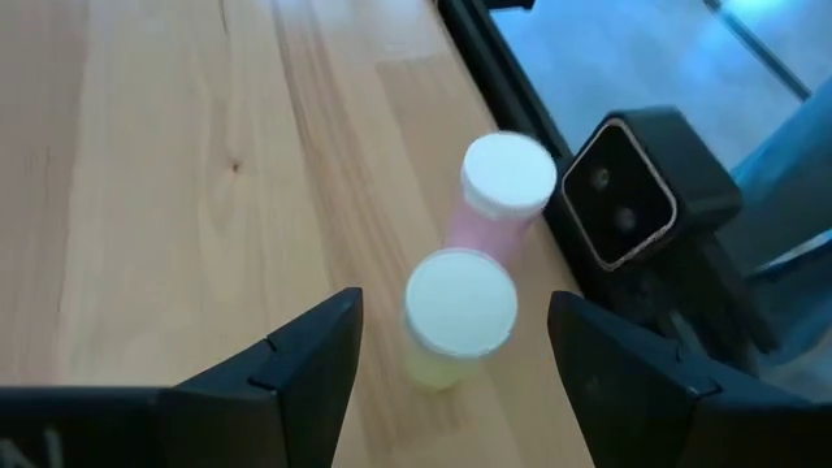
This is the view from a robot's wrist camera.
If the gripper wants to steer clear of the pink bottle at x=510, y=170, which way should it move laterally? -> left
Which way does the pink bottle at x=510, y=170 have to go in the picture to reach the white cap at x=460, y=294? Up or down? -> down
